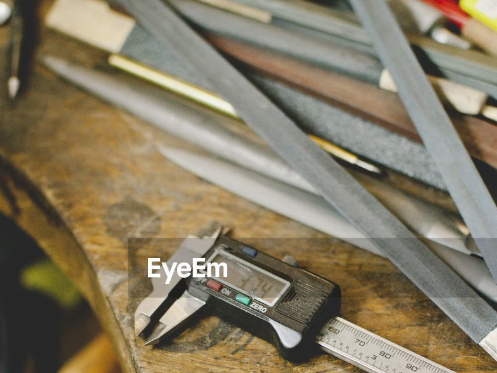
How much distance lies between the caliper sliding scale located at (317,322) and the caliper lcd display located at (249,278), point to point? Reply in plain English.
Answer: Roughly 1.2 inches in a straight line.
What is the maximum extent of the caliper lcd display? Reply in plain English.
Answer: Roughly 1.1 inches at its longest.
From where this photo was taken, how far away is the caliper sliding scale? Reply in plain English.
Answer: Approximately 8.9 inches.
